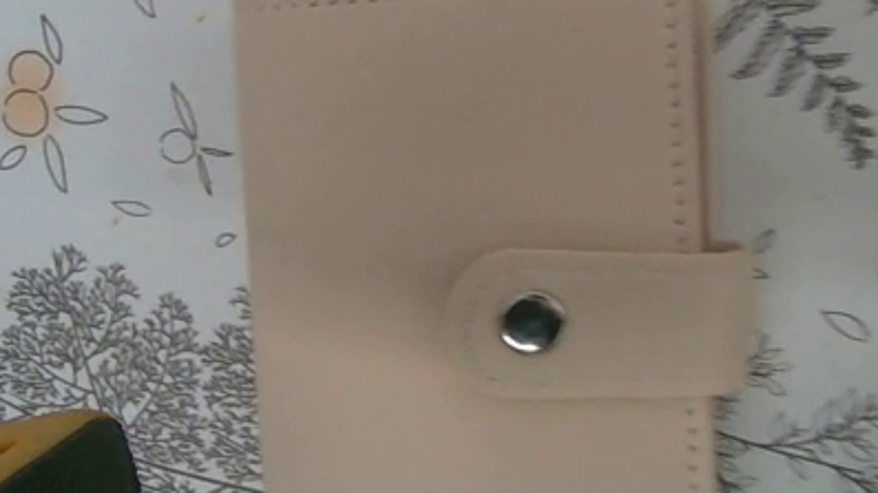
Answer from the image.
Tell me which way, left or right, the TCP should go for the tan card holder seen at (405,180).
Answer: left
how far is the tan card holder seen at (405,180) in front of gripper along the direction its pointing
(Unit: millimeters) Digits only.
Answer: 44
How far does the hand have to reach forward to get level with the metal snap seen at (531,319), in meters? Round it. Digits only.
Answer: 0.03
